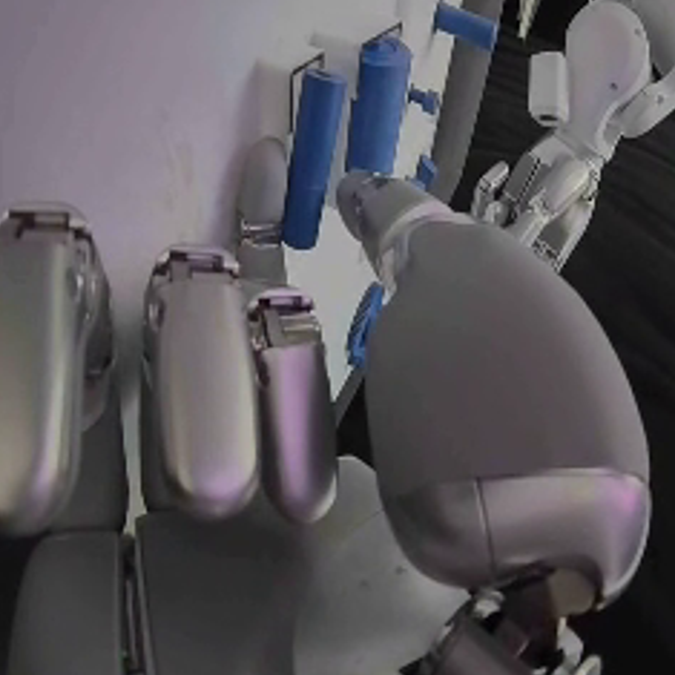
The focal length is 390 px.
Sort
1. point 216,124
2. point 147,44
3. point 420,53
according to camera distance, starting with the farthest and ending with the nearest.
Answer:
point 420,53, point 216,124, point 147,44

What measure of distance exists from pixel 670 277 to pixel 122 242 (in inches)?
69.10

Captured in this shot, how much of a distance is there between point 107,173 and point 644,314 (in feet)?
5.159

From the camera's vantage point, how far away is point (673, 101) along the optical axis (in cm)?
25.6

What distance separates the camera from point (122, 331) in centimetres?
10.6

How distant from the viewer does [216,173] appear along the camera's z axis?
0.115m

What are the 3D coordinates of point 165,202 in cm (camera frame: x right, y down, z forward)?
(-5.0, -3.0, 10.2)

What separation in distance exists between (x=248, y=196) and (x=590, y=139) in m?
0.333

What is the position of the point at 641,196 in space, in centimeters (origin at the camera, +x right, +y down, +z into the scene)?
(137.9, -43.8, 136.8)

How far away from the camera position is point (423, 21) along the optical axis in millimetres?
200

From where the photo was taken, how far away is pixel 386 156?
0.152 m

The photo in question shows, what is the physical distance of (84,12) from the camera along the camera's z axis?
5.7cm

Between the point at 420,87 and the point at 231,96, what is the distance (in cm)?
18.7

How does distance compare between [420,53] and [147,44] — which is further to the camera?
[420,53]

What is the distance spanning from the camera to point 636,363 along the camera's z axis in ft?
3.542

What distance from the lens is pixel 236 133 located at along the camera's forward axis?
115 millimetres

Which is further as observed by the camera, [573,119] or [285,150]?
[573,119]

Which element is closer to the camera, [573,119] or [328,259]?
[328,259]

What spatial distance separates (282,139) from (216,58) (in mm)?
45

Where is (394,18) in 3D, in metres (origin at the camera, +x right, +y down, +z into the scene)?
(0.031, -0.133, 0.171)

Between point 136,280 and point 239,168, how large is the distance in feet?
0.155

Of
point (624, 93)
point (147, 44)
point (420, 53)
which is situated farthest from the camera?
point (624, 93)

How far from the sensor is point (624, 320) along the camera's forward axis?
1149 millimetres
